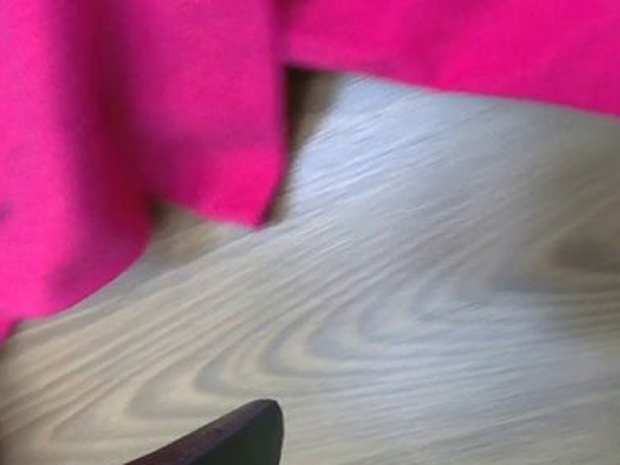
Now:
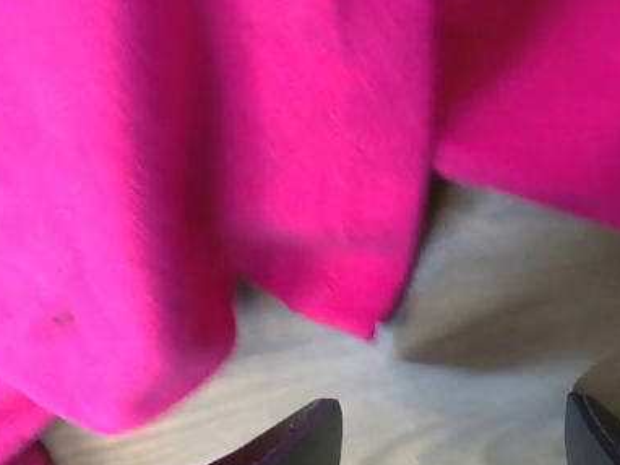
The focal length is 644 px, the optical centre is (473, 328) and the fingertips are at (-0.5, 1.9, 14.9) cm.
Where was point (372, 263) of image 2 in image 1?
[253, 157]
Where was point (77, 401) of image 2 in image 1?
[6, 287]
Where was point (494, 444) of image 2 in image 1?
[364, 316]
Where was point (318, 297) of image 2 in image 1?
[213, 197]
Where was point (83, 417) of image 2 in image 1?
[13, 303]
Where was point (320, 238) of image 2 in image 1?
[210, 135]
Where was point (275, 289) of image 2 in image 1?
[177, 196]
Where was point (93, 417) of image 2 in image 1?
[21, 303]
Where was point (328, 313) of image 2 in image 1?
[221, 210]
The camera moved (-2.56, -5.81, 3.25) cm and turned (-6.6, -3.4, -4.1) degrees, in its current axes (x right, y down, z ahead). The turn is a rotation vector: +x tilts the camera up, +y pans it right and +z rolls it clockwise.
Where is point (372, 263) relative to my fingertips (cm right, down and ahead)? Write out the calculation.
Match in image 1: (253, 157)
Lens distortion: small
With the camera's turn undone = (253, 157) rotated by (6.6, 3.4, 4.1) degrees = (303, 64)
Shift in y = 64 - 263 = -199 px
Pixels from centre = 64 - 328 = -264 px
Depth = (focal length × move down - pixels from centre × move ahead) / shift = (644 × (-5.81) - (-264) × 3.25) / (-199) = (-3741.64 - (-858)) / (-199) = -2883.64 / (-199) = 14.5 cm
Right of the camera = (x - centre x) × depth / focal length = (372 - 473) × 14.5 / 644 = -2.3 cm
Down from the camera = (y - centre y) × depth / focal length = (263 - 328) × 14.5 / 644 = -1.5 cm
From the fingertips = (right, down, depth) - fingertips = (-2.3, -1.5, 14.5) - (-0.5, 1.9, 14.9) = (-1.8, -3.4, -0.4) cm
Between the fingers? no
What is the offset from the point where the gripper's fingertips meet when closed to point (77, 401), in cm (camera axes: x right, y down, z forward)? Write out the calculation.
Match in image 1: (6, 287)
Lens distortion: small
With the camera's turn undone = (6, 287) rotated by (6.6, 3.4, 4.1) degrees = (61, 183)
Shift in y = 183 - 401 = -218 px
Pixels from centre = 183 - 328 = -145 px
Depth = (focal length × move down - pixels from centre × move ahead) / shift = (644 × (-5.81) - (-145) × 3.25) / (-218) = (-3741.64 - (-471.25)) / (-218) = -3270.39 / (-218) = 15.0 cm
Right of the camera ≈ -9.4 cm
Down from the camera ≈ 1.7 cm
From the fingertips = (right, down, depth) - fingertips = (-9.4, 1.7, 15.0) - (-0.5, 1.9, 14.9) = (-8.9, -0.2, 0.1) cm
Between the fingers? no
